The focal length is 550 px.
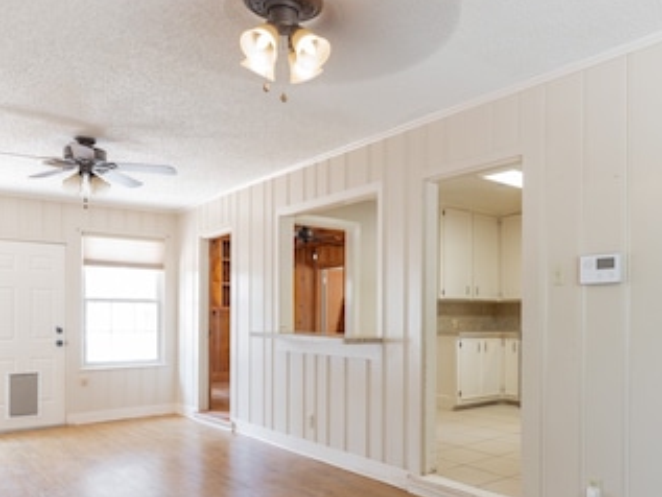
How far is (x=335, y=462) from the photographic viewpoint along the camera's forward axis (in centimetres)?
455

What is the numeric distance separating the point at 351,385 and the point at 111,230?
170 inches

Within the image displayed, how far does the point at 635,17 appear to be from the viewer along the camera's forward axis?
2594 millimetres

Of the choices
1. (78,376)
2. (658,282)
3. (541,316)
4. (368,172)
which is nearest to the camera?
(658,282)

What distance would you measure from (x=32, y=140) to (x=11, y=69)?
4.68ft

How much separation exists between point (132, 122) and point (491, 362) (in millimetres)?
5157

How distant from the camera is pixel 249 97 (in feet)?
12.4

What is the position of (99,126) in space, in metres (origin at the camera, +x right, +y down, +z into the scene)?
(-1.67, -0.86, 4.44)

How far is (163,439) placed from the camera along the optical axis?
5.84 metres

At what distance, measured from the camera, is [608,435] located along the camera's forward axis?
267cm

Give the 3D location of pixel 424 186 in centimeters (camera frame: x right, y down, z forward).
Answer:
(71, -43, 400)

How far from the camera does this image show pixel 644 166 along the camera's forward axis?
2708 mm

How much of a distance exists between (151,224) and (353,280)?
2.98m

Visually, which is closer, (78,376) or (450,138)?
(450,138)

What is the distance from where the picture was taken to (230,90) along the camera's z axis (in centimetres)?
370

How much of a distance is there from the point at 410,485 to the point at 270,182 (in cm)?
334

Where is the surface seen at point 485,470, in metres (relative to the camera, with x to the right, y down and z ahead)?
(1.21, 1.74, 3.96)

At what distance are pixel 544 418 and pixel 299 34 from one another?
238 cm

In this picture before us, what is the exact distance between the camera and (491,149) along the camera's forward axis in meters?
3.51

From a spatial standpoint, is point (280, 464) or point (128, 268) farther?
point (128, 268)

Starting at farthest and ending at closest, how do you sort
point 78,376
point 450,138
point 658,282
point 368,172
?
point 78,376 → point 368,172 → point 450,138 → point 658,282

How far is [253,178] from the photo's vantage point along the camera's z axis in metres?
5.96

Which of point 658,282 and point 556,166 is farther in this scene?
point 556,166
